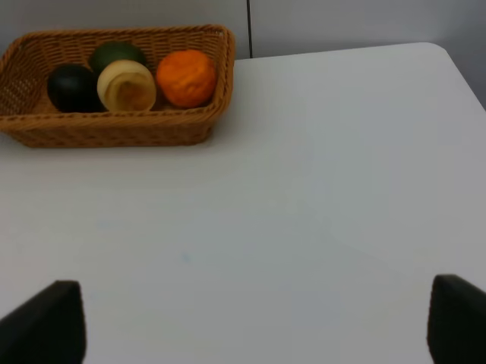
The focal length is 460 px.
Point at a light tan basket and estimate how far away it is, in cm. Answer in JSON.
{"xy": [115, 131], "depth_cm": 51.9}
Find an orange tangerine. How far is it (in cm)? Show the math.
Location: (186, 78)
Edges: (157, 83), (217, 75)
Size in pixels = √((217 − 157)² + (83 − 75)²) = 61 px
True size ≈ 7.5 cm
Distance from the camera = focal length × true size / size in pixels = 460 × 7.5 / 61 = 56.6 cm
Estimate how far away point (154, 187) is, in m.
0.510
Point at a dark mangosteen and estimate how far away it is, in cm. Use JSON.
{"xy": [72, 86], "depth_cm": 54.9}
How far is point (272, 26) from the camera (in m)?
0.685
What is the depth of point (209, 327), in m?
0.396
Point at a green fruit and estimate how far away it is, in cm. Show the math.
Location: (118, 53)
Edges: (88, 61), (141, 50)
Size in pixels = √((141 − 88)² + (61 − 50)²) = 54 px
True size ≈ 7.0 cm
Distance from the camera = focal length × true size / size in pixels = 460 × 7.0 / 54 = 59.6 cm
